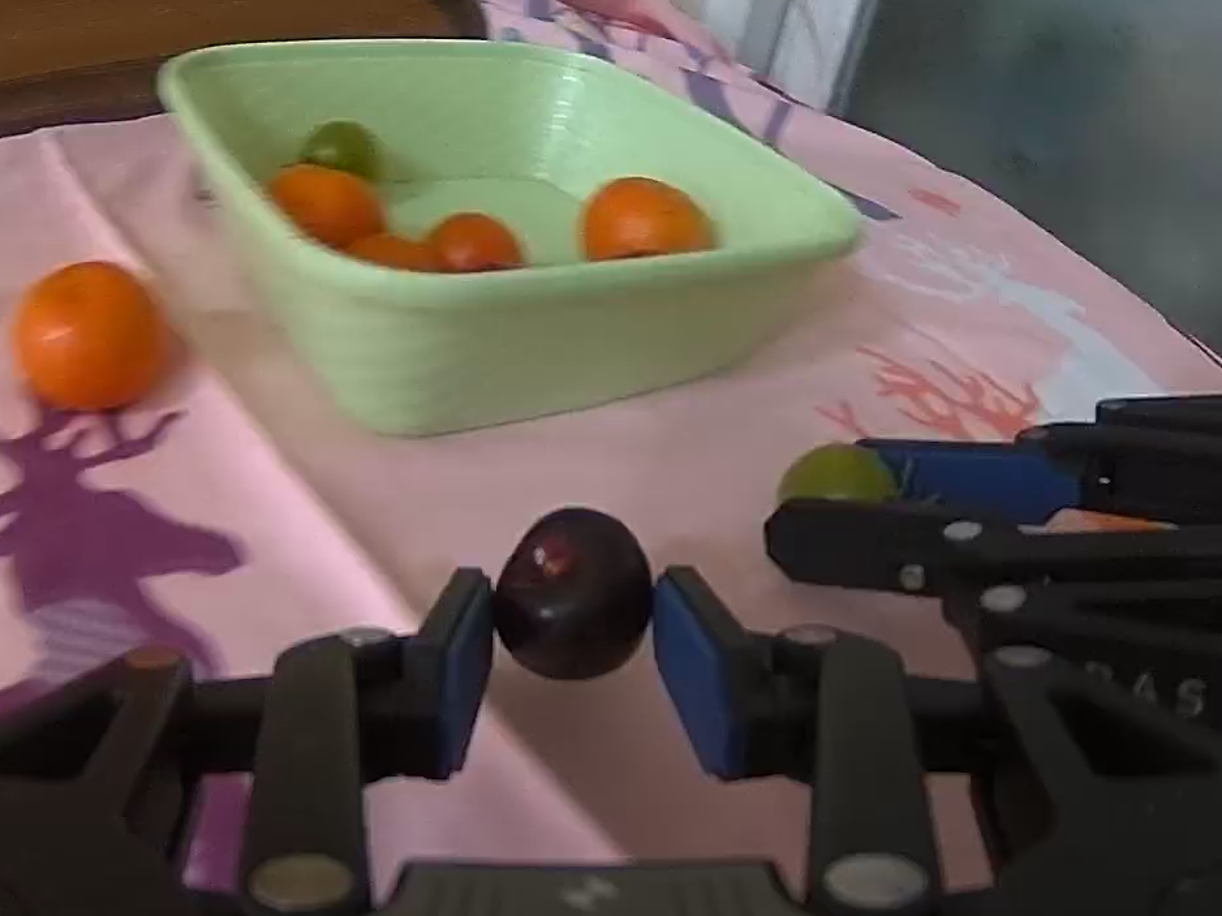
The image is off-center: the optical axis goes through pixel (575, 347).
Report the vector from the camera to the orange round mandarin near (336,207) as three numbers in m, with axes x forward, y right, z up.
[0.244, -0.065, 0.041]

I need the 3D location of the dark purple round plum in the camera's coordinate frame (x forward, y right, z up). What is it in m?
[0.138, -0.002, -0.031]

